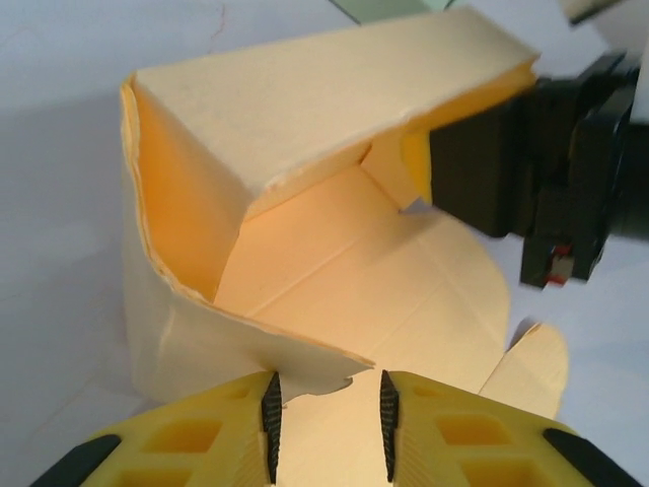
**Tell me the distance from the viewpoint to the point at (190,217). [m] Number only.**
0.094

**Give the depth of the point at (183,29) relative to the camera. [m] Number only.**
0.228

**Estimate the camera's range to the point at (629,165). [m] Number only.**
0.132

